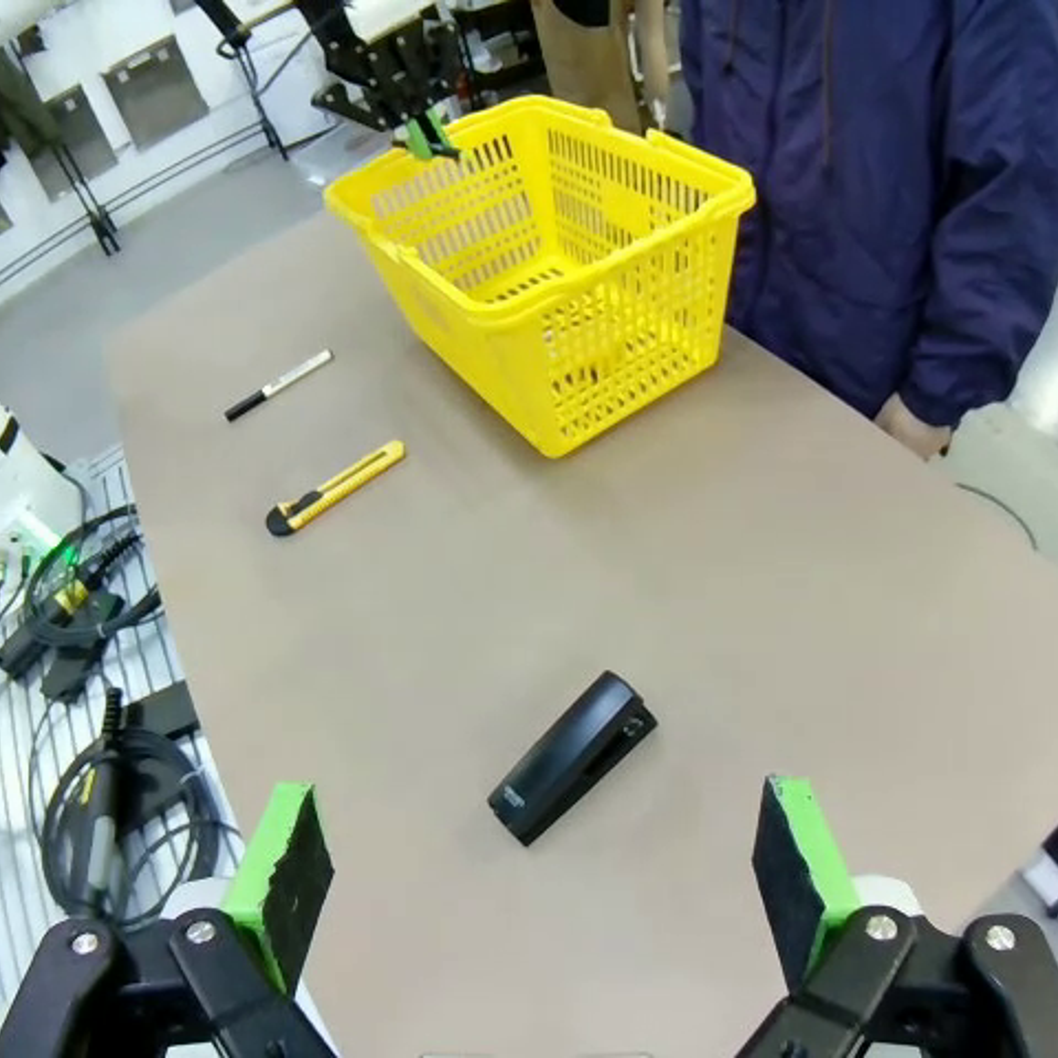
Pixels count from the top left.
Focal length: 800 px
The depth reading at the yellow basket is 0.85 meters.
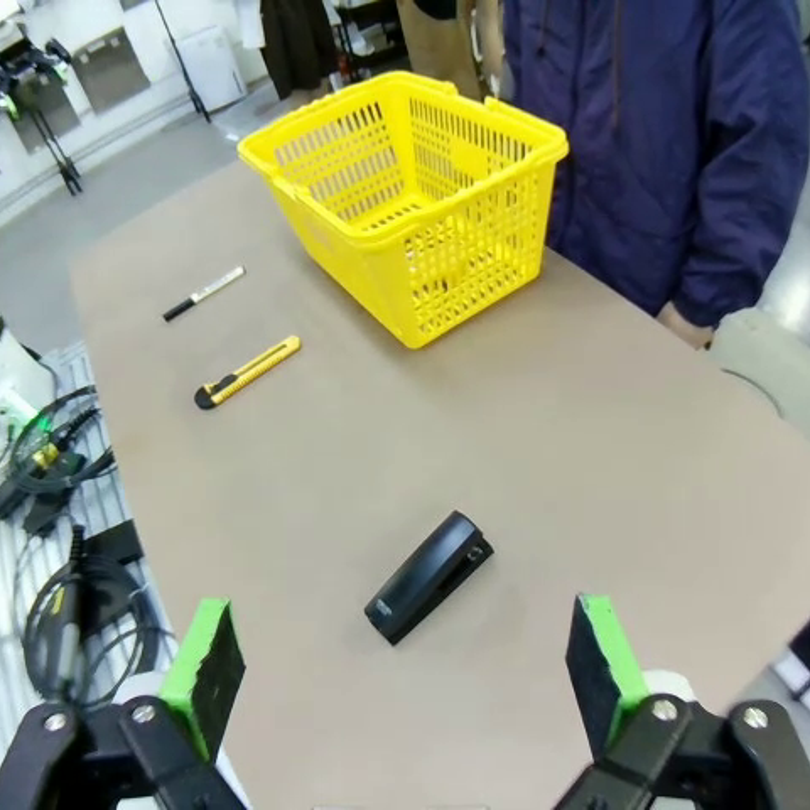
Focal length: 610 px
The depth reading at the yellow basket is 0.86 meters.
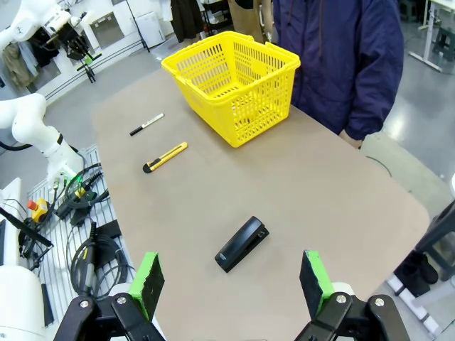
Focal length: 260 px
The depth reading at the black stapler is 0.47 meters.
